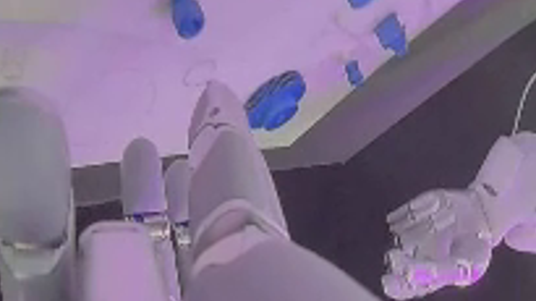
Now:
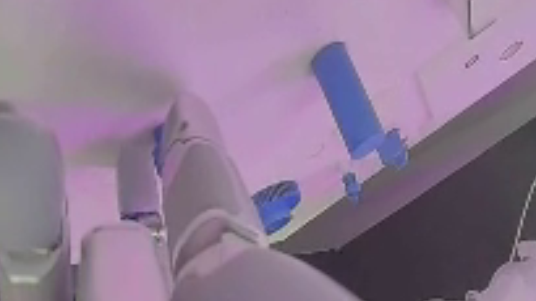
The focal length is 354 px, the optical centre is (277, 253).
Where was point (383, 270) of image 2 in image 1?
[390, 177]
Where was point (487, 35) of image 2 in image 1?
out of view
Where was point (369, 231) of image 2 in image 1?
[375, 139]
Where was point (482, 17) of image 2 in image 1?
out of view
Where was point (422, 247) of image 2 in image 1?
[427, 152]
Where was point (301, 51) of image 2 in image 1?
out of view
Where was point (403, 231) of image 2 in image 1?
[409, 137]
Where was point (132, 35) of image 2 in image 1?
out of view
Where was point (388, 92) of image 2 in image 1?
out of view
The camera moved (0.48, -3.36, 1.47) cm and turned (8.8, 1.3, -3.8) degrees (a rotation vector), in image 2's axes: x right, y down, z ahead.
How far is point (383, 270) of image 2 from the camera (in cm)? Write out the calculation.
Same point in image 1: (390, 177)
Lens distortion: too large to triangulate
Estimated depth ≈ 78.2 cm
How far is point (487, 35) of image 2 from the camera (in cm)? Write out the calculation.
Same point in image 1: out of view, so can't triangulate
Estimated depth ≈ 19.3 cm
